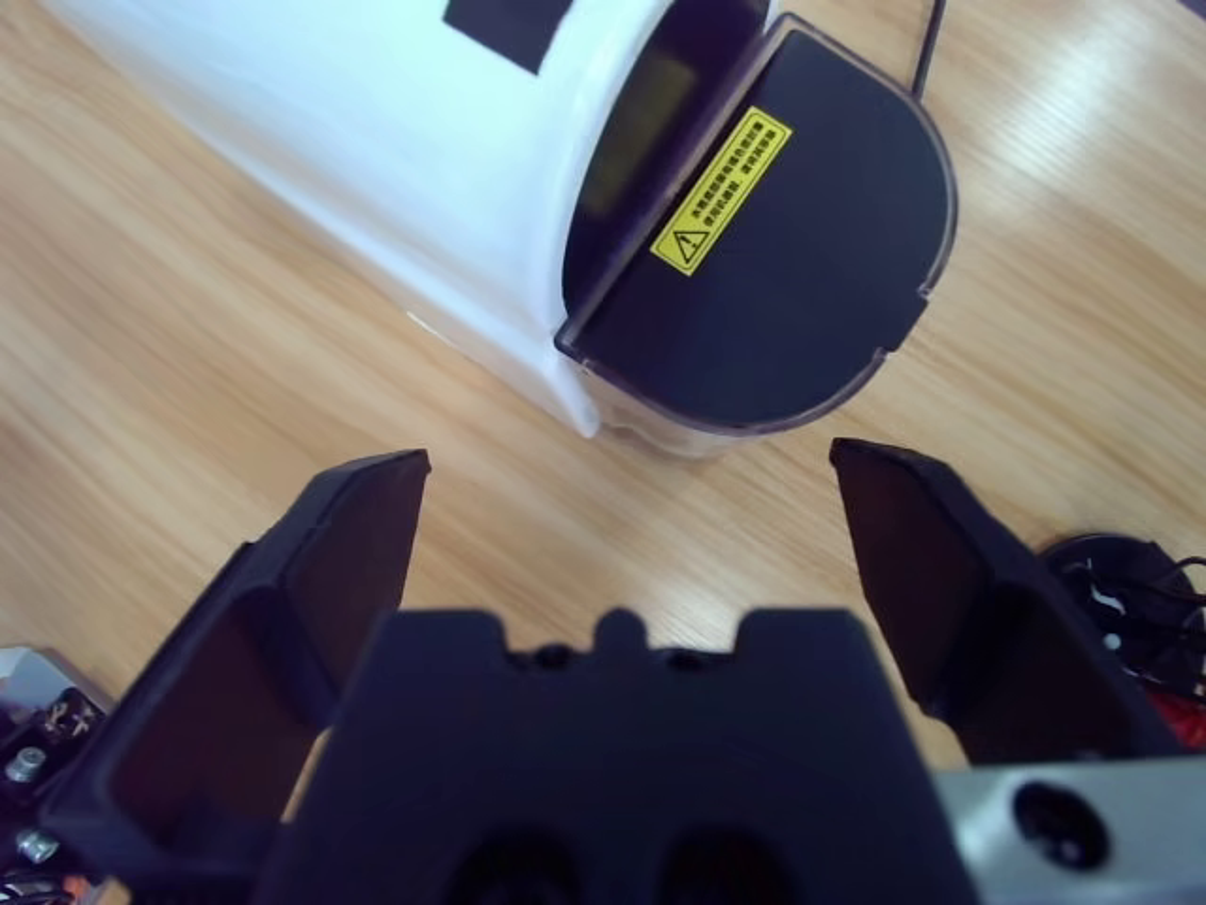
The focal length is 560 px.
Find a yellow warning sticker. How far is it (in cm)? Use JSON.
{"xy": [722, 189], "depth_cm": 14.0}
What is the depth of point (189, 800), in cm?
6.2
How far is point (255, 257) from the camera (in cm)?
31.8
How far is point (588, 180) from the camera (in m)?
0.141
